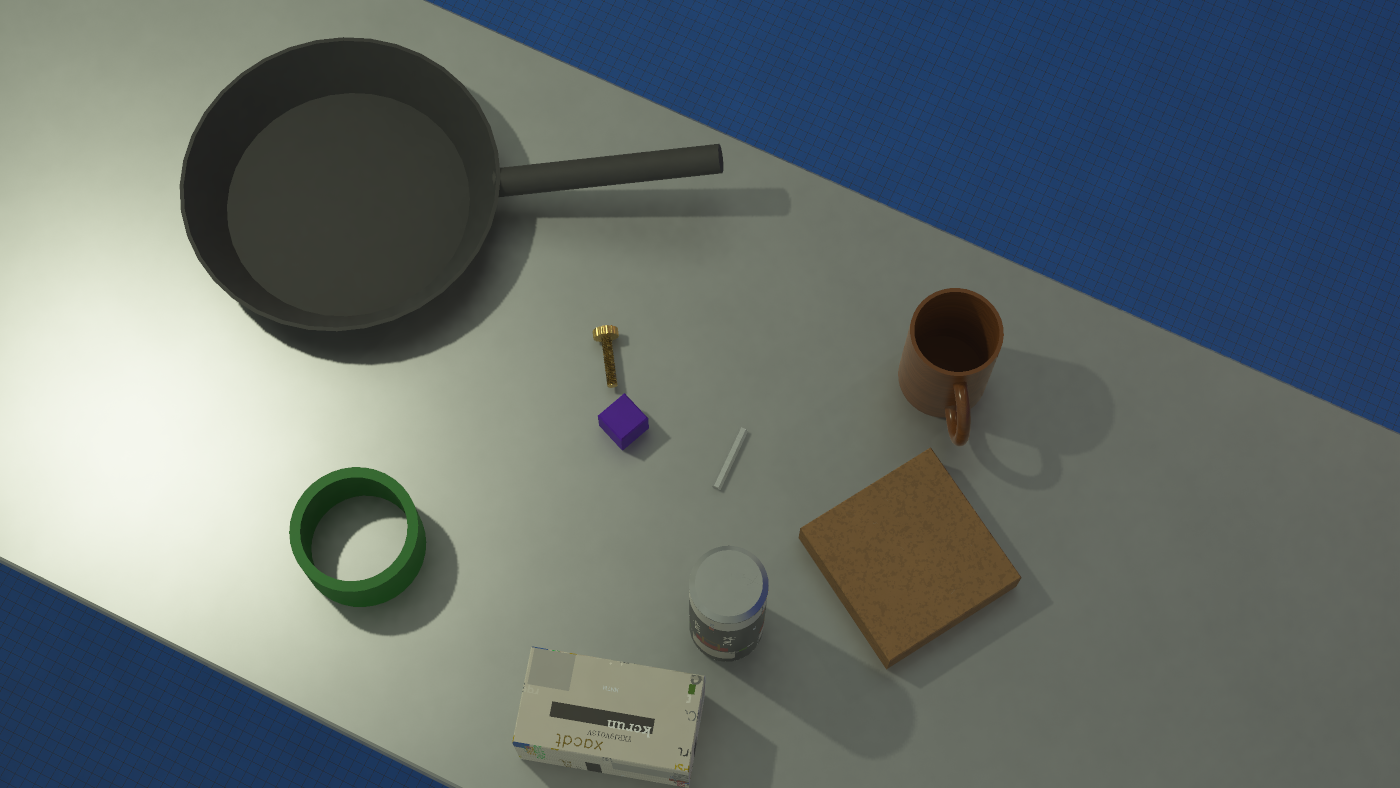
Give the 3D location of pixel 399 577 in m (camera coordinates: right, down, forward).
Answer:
(-0.213, 0.130, 1.542)

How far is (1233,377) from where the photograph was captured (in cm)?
162.8

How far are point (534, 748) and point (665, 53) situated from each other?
133.9 centimetres

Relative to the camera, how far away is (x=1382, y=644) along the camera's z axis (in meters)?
1.56

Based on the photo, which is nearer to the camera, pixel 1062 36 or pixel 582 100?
pixel 582 100

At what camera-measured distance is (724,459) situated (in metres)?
1.60

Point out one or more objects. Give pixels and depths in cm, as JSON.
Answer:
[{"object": "pan", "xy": [362, 183], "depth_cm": 167.3}, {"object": "bolt", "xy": [607, 348], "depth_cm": 162.0}]

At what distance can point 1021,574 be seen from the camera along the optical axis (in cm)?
158.0

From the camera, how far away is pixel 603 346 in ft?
5.32

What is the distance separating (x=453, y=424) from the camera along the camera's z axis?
1.61m

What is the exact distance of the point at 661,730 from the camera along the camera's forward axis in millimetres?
1472

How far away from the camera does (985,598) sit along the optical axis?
60.77 inches

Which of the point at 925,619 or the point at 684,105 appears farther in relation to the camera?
the point at 684,105

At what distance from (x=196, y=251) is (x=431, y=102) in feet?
0.71

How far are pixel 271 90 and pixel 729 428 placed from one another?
441 millimetres

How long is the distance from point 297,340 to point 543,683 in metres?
0.34

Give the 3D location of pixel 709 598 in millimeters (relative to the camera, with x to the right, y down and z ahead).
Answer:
(6, 135, 1437)

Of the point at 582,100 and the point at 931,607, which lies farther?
the point at 582,100
